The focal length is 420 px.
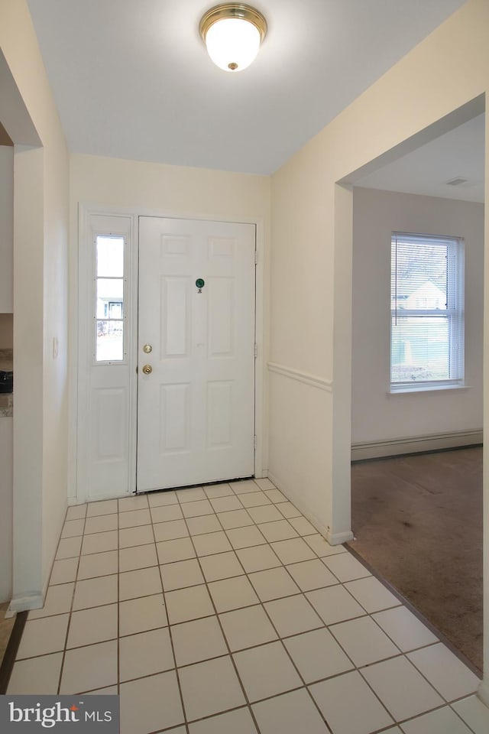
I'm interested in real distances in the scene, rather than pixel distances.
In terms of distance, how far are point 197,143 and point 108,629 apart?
271 cm

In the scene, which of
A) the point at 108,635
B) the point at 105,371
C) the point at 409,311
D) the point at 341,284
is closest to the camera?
the point at 108,635

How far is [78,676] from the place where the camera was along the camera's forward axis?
59.7 inches

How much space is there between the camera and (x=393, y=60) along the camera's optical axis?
1841 millimetres

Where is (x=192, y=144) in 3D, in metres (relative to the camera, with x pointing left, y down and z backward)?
(0.33, -1.43, -2.69)

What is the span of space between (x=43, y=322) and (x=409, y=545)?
2.35m

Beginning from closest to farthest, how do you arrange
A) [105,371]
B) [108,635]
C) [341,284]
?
[108,635]
[341,284]
[105,371]

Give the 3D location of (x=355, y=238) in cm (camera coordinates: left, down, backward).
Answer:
(-99, -114, -370)

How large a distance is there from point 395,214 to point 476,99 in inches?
96.9

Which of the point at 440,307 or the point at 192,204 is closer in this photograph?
the point at 192,204

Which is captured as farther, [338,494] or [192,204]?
[192,204]

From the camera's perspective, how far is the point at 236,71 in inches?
72.0

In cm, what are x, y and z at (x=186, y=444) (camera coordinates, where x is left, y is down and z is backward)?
(44, 60, -321)

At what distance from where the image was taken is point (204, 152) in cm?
281

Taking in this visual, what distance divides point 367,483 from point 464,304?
2.17 metres

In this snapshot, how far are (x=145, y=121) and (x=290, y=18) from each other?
1.09m

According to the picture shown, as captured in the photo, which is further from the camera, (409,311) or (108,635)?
(409,311)

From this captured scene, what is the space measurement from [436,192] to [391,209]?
1.44ft

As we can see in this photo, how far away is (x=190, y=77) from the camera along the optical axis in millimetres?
1964

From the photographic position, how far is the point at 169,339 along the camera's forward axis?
10.2 ft

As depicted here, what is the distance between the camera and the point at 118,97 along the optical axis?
2.14 meters

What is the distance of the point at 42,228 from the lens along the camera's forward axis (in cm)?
188

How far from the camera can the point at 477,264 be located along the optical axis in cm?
424
